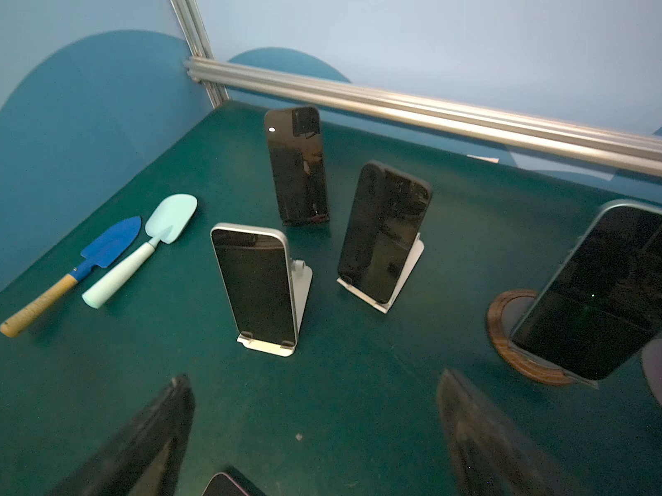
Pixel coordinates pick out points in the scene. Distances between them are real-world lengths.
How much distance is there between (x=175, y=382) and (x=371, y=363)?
0.26 m

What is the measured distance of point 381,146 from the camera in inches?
20.38

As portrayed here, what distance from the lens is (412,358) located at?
32.1 cm

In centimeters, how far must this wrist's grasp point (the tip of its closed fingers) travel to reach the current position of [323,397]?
23.1

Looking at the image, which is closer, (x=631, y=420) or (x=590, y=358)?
(x=590, y=358)

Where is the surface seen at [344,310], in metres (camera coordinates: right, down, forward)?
(0.015, 0.071, 0.353)

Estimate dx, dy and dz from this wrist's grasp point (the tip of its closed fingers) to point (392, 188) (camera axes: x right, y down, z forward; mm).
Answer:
(66, -97, 168)

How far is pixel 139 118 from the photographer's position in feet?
1.68

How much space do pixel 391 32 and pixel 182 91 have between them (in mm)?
449

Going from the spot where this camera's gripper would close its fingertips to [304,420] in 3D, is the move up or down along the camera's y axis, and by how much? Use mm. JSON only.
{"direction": "down", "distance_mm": 119}

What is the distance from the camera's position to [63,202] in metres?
0.44

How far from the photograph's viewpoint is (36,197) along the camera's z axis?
0.41 meters

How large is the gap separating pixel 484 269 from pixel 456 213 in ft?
0.29

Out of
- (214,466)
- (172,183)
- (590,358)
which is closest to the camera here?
(590,358)

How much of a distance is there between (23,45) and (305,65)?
0.43 meters

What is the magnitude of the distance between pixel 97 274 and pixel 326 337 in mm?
356

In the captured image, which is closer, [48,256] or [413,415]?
[413,415]

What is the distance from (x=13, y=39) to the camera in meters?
0.34

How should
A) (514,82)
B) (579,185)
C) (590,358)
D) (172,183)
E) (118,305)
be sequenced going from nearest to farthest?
1. (590,358)
2. (118,305)
3. (514,82)
4. (579,185)
5. (172,183)

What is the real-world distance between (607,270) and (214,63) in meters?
0.68

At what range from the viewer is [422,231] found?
0.41 metres

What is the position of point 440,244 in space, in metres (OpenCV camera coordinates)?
(0.148, -0.006, 0.396)

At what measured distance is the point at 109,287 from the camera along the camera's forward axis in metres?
0.36

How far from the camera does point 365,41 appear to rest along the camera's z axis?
0.44 metres

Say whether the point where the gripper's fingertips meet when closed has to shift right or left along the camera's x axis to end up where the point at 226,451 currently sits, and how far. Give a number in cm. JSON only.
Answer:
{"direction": "left", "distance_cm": 9.7}

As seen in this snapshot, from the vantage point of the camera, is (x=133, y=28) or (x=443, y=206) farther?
(x=133, y=28)

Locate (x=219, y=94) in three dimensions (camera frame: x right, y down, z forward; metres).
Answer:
(-0.270, -0.351, 0.635)
